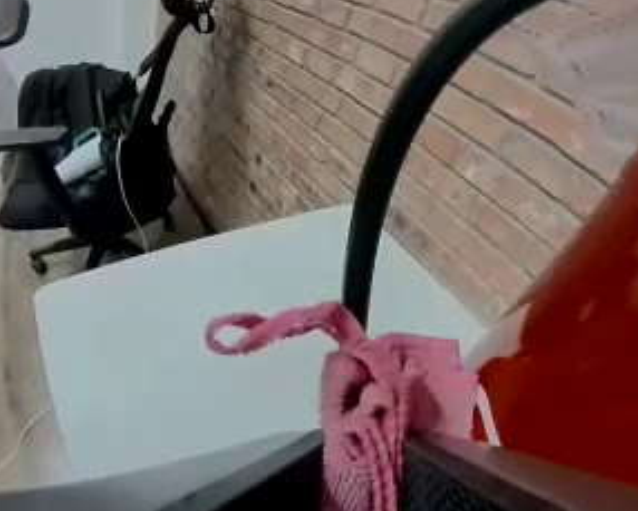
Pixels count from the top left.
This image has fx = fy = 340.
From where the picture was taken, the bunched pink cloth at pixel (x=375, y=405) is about 9.5 centimeters away.
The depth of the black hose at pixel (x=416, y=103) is 11.1 centimeters.
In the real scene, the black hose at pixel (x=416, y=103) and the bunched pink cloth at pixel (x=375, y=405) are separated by 10.3 centimeters, point to point.
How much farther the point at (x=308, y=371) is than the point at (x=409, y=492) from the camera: 32.9 centimeters.
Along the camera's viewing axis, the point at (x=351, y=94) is 66.1 centimeters out.
